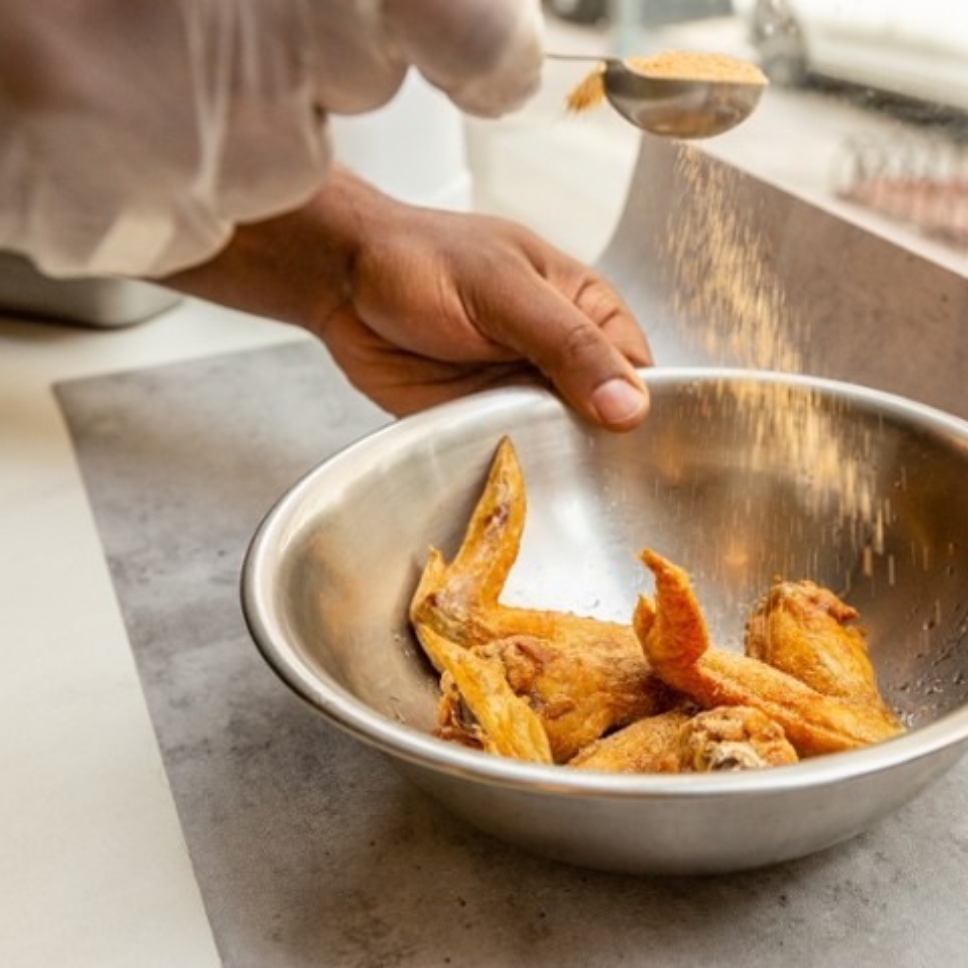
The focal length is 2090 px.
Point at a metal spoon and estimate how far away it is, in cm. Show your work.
Location: (674, 99)
Edges: (547, 55), (749, 113)
Size in the image = sqrt((749 - 547)**2 + (113 - 55)**2) = 210 px
True size ~ 7.5 cm
Distance from the camera = focal length * true size / size in the image = 2090 * 7.5 / 210 = 74.6 cm
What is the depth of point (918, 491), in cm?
72.5
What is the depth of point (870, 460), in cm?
74.0
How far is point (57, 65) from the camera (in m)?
0.471
